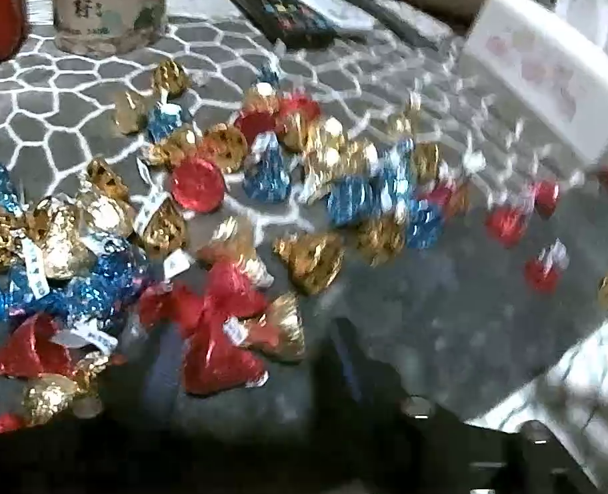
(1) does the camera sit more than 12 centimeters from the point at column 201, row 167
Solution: yes
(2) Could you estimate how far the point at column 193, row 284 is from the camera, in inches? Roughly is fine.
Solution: 5
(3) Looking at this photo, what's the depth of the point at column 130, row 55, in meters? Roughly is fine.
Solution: 0.23
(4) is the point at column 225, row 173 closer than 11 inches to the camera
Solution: yes
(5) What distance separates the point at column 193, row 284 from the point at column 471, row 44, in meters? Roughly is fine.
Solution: 0.33
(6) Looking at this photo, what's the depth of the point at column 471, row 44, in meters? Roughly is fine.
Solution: 0.32
